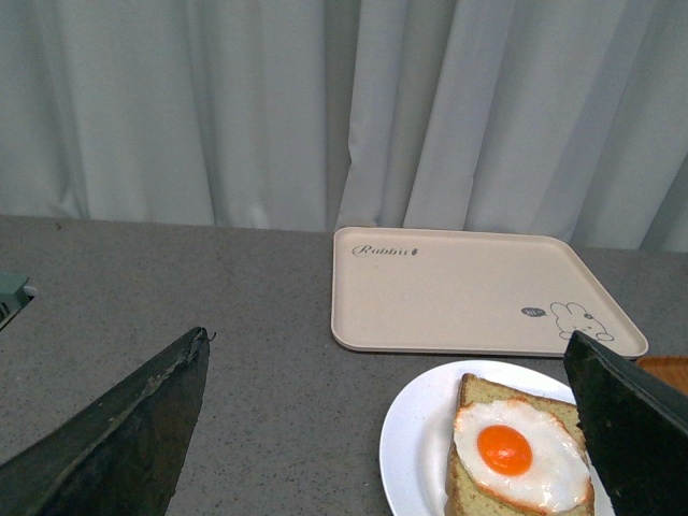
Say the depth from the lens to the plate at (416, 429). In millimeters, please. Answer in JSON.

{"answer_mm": 377}

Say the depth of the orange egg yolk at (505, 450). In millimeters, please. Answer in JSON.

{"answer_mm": 344}

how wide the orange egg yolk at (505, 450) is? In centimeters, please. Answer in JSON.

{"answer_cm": 4.1}

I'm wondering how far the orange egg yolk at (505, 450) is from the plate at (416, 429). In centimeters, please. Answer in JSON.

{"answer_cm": 7.4}

